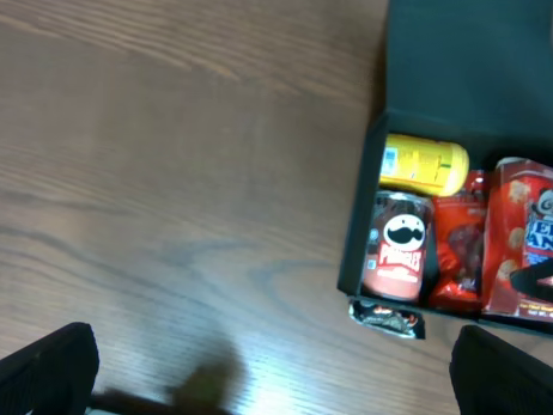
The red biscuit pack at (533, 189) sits 35.7cm from the gripper's fingertips.
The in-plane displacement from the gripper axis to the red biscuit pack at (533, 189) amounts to 24.1cm right and 6.9cm down.
